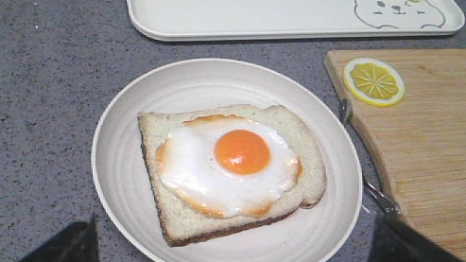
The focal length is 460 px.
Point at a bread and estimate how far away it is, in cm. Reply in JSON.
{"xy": [184, 225], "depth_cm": 30.7}
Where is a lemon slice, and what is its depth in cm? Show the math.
Location: (371, 78)
Endpoints: (344, 69), (403, 94)
Span in pixels = √((403 − 344)² + (94 − 69)²) = 64 px
True span ≈ 5.9 cm
Depth = focal length × true span ÷ span in pixels = 460 × 5.9 ÷ 64 = 42.4 cm
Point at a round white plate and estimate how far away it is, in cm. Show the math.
Location: (274, 253)
Endpoints: (94, 139), (359, 206)
Span in pixels = √((359 − 94)² + (206 − 139)²) = 273 px
True span ≈ 19.3 cm
Depth = focal length × true span ÷ span in pixels = 460 × 19.3 ÷ 273 = 32.5 cm
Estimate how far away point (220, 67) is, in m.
0.39
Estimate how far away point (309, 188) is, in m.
0.34
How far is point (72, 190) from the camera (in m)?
0.33
